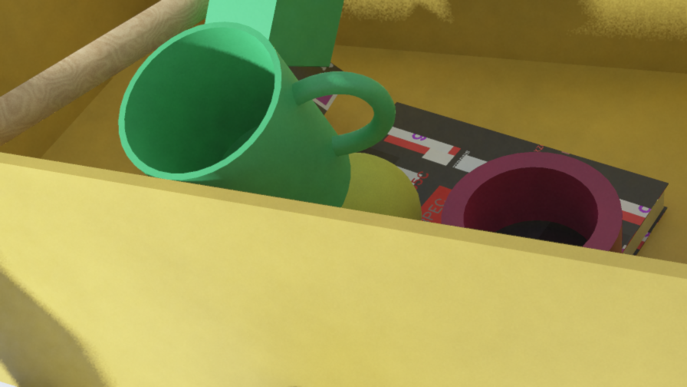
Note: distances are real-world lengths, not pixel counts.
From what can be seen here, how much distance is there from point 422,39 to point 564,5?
12.9 centimetres

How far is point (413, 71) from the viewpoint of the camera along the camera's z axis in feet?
2.561

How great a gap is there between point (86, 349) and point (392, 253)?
0.826 ft

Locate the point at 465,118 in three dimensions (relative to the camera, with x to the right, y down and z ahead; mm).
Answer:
(95, -58, 722)

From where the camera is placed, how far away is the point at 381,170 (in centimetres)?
55.2

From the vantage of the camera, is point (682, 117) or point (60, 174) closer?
point (60, 174)

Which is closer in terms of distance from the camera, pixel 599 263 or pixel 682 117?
pixel 599 263

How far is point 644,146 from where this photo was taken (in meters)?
0.660

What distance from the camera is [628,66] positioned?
2.377ft

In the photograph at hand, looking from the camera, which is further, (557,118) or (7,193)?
(557,118)

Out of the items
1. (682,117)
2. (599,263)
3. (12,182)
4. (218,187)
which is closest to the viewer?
(599,263)

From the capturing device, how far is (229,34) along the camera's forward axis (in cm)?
42.1

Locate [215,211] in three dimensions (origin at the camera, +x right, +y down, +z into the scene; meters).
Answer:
(-0.052, 0.007, 0.380)

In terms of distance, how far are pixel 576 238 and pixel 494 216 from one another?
0.173ft

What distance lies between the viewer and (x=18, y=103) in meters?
0.557

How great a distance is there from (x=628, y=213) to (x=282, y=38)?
24.5cm

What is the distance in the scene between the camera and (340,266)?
1.218 ft

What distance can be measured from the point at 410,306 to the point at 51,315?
23.8 cm

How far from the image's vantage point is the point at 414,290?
0.363 metres

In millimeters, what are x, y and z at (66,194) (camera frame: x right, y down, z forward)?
(-125, 1, 418)

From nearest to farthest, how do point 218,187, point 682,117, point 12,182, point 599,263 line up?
point 599,263, point 218,187, point 12,182, point 682,117

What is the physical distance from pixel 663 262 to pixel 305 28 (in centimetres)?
35.8

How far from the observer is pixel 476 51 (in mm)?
774
